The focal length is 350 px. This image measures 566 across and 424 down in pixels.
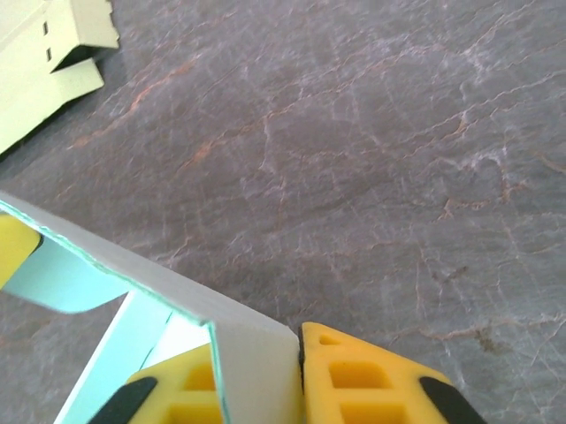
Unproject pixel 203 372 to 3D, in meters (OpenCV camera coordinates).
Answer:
(-0.017, 0.033, 0.070)

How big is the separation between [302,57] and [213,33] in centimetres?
10.7

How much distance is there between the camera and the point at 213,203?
27.0 centimetres

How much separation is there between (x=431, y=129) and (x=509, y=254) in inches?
3.41

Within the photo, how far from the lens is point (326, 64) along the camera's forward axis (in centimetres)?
26.2

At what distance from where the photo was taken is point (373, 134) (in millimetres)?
231

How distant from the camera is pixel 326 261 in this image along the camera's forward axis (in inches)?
8.70

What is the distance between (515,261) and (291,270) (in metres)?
0.127

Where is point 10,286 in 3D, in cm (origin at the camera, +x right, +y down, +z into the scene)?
(-12.9, 3.6, 16.0)

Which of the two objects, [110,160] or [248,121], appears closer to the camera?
[248,121]

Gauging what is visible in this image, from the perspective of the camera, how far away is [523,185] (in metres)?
0.187

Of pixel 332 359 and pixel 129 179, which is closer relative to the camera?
pixel 332 359

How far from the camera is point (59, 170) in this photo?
36.6 centimetres

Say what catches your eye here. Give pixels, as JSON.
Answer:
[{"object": "wall", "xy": [252, 353]}]

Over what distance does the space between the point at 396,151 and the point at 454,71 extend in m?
0.064

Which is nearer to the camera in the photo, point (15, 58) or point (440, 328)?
point (440, 328)

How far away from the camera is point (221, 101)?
0.973 feet

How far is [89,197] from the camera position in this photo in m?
0.333
